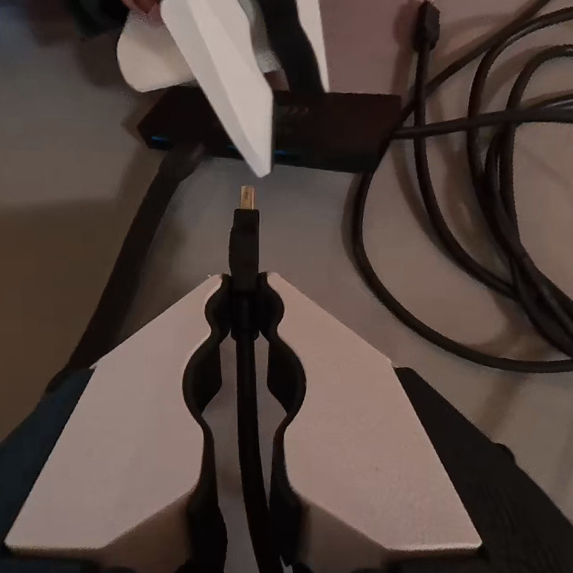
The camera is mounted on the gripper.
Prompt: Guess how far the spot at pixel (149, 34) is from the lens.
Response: Approximately 18.5 centimeters.

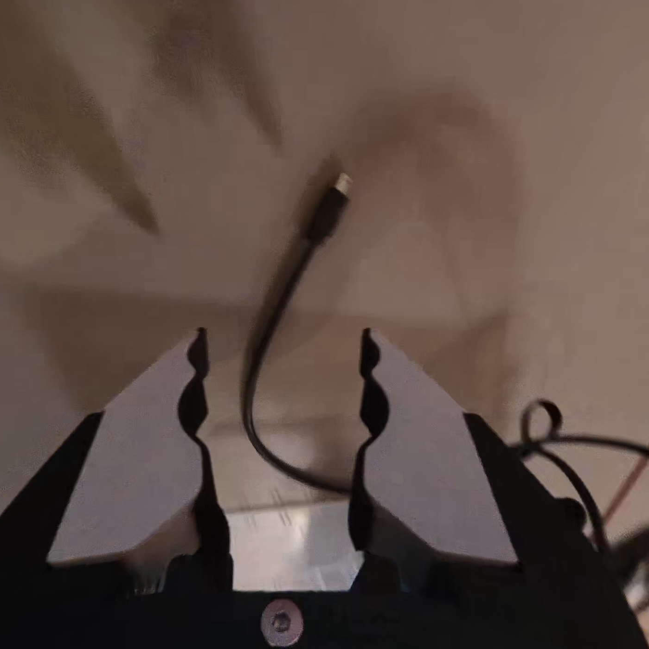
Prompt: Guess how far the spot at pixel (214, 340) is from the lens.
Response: Approximately 18.3 centimeters.

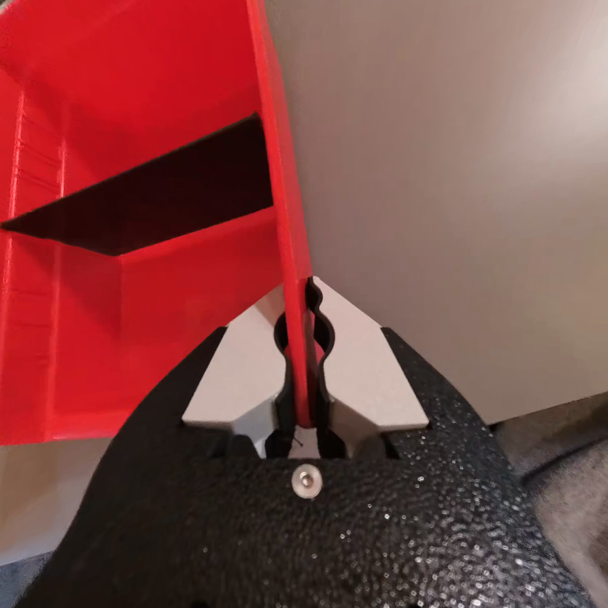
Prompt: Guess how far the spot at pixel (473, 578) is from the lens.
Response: Approximately 3.9 centimeters.

